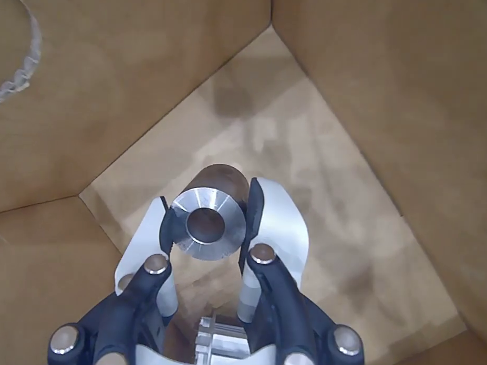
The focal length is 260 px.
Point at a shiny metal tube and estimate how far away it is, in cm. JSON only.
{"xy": [195, 246], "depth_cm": 11.8}
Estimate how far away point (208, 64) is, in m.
0.177
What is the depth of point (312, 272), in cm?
21.0
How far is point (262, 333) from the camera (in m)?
0.080
